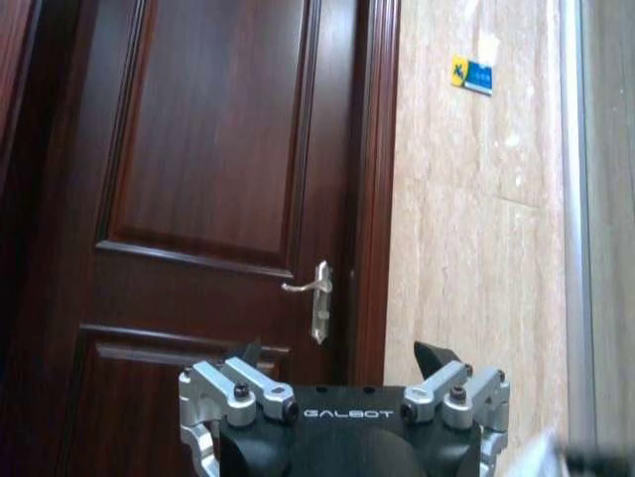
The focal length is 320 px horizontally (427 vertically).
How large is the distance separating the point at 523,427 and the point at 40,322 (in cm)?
107.0

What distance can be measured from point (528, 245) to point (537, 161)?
181mm

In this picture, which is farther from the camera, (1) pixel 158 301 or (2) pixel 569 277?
(2) pixel 569 277

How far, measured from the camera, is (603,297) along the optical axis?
2.792 feet

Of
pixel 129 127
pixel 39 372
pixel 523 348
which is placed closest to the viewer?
pixel 39 372

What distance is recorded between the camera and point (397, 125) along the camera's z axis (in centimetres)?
77.8

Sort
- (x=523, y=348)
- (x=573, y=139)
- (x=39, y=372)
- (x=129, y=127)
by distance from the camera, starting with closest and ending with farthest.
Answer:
1. (x=39, y=372)
2. (x=129, y=127)
3. (x=523, y=348)
4. (x=573, y=139)

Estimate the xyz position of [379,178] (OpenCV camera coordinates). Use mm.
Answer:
(125, -113, 732)

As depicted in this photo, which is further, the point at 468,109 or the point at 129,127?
the point at 468,109

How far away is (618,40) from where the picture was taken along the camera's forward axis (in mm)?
970

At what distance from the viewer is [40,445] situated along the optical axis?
62.7 cm

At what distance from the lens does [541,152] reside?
86.7cm

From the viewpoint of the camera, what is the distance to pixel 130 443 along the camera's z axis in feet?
2.18

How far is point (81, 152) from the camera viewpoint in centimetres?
70.0

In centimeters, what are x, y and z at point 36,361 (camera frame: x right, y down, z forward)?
(-57.8, 17.3, 63.8)

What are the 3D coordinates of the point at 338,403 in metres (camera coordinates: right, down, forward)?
(0.006, 0.050, 0.136)

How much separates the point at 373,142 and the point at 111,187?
593 millimetres

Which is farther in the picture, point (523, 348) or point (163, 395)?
point (523, 348)

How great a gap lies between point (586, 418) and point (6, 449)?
1.23 meters

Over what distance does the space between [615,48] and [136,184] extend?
1.35 metres

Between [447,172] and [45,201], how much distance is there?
2.966 feet

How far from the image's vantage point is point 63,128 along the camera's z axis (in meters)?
0.70

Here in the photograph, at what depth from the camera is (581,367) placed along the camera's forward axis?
0.78 m
